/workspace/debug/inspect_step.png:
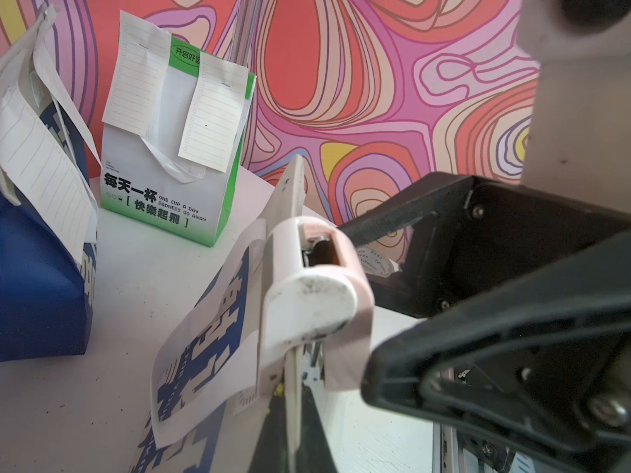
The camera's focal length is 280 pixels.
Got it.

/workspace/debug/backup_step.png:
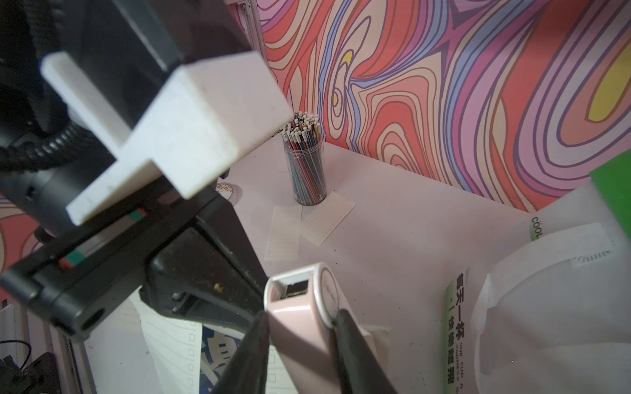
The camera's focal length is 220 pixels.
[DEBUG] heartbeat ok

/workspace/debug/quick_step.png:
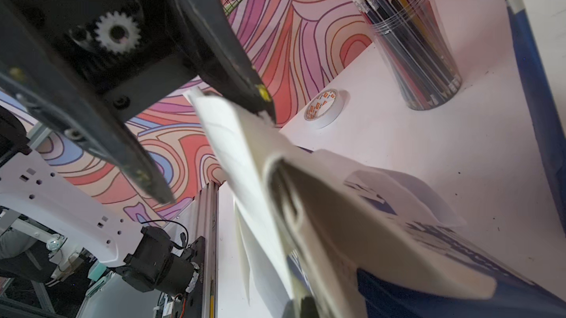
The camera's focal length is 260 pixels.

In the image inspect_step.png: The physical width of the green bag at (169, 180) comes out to 20 cm.
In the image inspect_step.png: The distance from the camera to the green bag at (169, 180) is 44 cm.
